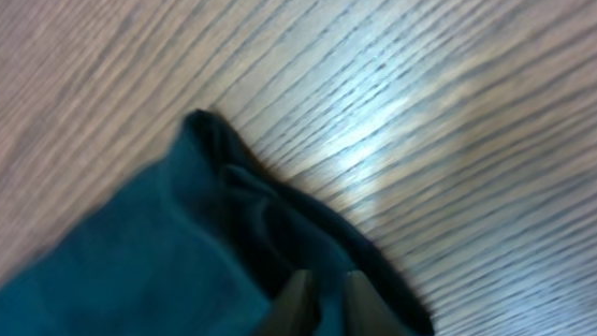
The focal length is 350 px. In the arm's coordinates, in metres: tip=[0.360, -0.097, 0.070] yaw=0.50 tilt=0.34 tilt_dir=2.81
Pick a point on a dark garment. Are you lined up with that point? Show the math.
Dark garment: pixel (159, 281)
Where the gripper would land: (364, 205)
Gap right in the picture ≈ -0.122 m
Gap up in the picture ≈ -0.059 m
Picture right, in the arm's axes = (cos(yaw), sin(yaw)) = (cos(0.50), sin(0.50)) = (0.878, 0.479)
Picture up, in the arm's axes = (-sin(yaw), cos(yaw)) = (-0.479, 0.878)
Move = gap right × picture right + gap up × picture up = -0.122 × (0.878, 0.479) + (-0.059) × (-0.479, 0.878) = (-0.079, -0.110) m
Goal = tip + move = (0.360, -0.097) + (-0.079, -0.110) = (0.281, -0.207) m
Length of the move = √((-0.079)² + (-0.110)²) = 0.135 m
Lined up (within 0.02 m)? 0.135 ≥ 0.02, so no
